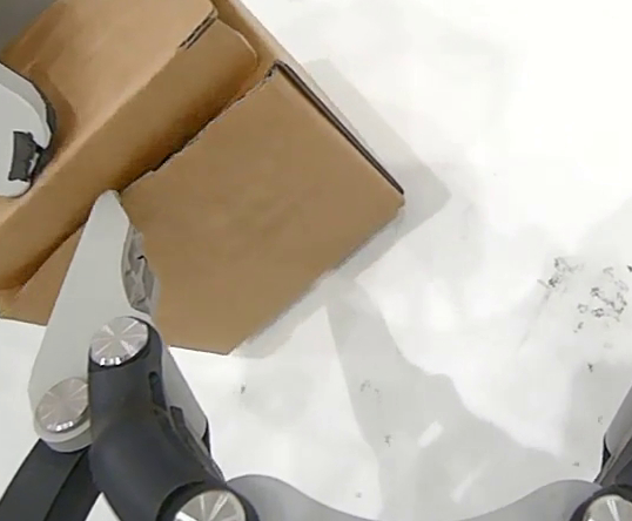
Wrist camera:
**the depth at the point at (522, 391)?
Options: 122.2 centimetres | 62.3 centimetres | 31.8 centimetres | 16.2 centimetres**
16.2 centimetres

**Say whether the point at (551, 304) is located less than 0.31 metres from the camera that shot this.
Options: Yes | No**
Yes

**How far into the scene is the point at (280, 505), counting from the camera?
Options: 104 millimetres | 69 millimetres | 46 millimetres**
69 millimetres

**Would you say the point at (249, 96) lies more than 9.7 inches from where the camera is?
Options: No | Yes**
No

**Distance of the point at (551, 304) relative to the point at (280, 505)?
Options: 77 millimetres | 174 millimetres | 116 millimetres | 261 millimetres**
116 millimetres

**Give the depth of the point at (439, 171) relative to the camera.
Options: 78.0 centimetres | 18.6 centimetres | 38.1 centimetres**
18.6 centimetres

